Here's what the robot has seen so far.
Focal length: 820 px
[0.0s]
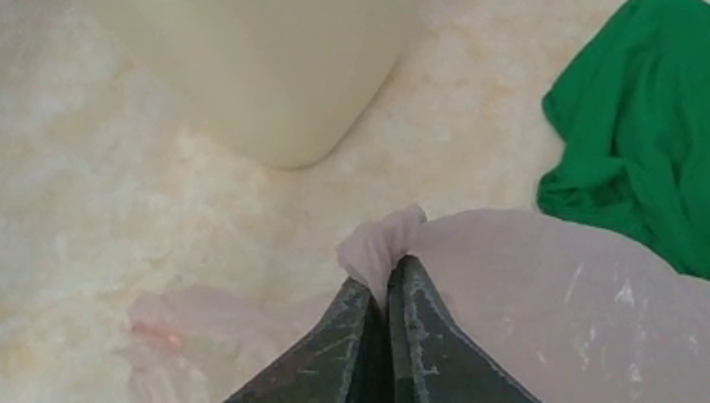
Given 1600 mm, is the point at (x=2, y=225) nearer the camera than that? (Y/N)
Y
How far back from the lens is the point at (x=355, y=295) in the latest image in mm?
122
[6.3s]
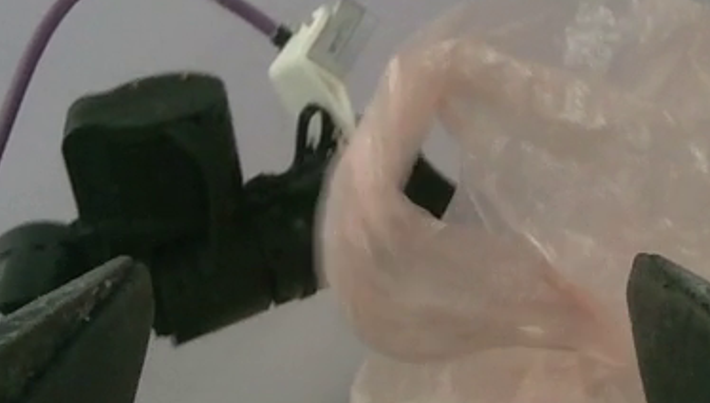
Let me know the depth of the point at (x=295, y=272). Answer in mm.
394
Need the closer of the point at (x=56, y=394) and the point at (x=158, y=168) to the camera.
point at (x=56, y=394)
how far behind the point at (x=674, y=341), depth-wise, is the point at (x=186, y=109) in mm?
214
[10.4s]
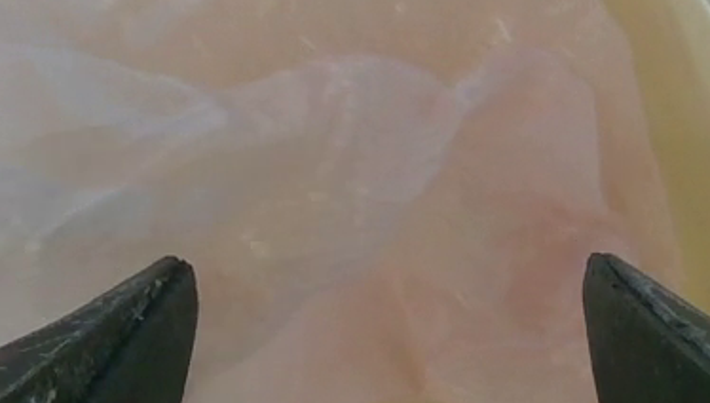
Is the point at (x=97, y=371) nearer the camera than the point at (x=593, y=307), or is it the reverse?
point at (x=97, y=371)
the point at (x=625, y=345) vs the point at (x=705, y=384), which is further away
point at (x=625, y=345)
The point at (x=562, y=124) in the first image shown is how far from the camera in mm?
662
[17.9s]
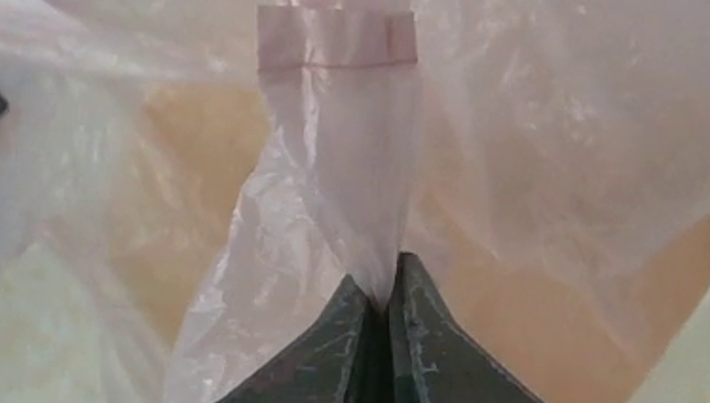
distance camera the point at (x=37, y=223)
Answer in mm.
296
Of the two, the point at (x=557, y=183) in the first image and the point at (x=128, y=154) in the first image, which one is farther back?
point at (x=128, y=154) in the first image
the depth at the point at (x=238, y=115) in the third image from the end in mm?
800
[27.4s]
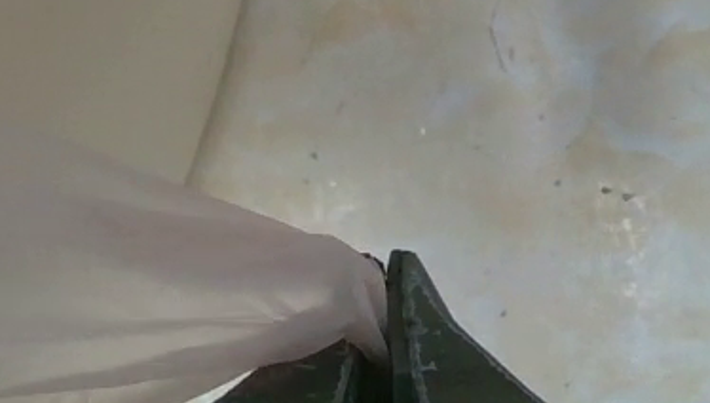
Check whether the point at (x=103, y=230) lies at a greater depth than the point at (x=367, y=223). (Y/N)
N
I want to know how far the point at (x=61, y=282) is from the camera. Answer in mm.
185
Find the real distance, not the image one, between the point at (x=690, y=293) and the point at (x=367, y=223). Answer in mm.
93
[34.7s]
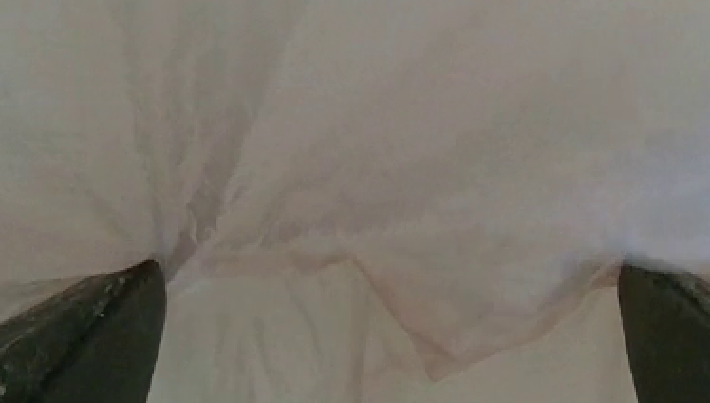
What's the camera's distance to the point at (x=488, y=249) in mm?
149
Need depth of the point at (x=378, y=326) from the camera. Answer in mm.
158
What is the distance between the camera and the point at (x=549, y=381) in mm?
159
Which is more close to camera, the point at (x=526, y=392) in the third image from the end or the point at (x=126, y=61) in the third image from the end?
point at (x=526, y=392) in the third image from the end
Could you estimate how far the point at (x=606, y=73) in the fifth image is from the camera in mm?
200
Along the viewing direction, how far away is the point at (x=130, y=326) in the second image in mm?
141
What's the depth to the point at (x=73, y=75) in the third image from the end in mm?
275
